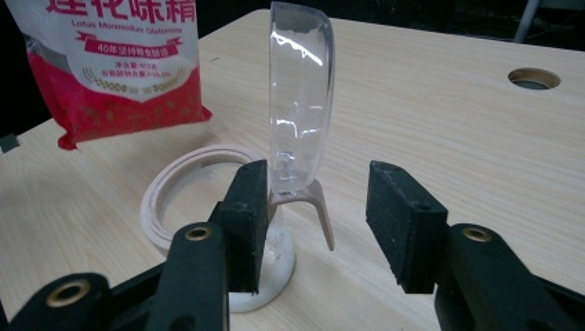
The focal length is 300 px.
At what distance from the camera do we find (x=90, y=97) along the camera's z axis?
0.253 metres

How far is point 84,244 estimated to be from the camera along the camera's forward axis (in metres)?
0.278

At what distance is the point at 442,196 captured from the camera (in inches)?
9.95

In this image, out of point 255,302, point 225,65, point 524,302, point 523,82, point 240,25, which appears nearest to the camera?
point 524,302

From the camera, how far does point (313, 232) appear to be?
248 millimetres

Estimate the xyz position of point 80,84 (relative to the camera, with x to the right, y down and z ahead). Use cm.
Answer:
(-17.5, -6.7, 24.6)

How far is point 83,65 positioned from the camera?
23.9cm

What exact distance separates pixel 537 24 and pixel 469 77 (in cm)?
153.6

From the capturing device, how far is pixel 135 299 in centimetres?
6.4

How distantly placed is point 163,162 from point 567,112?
43.0cm

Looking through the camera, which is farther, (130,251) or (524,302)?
(130,251)

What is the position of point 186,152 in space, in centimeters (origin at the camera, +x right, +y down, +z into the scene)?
(-12.3, -1.5, 35.1)

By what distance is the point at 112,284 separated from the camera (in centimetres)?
24.3

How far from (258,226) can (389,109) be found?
0.304 metres

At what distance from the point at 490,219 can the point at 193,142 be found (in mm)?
310

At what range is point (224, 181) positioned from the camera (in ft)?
1.000

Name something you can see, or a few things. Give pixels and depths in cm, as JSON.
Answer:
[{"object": "red bag", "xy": [113, 62], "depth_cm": 24.5}]

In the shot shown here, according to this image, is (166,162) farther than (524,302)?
Yes
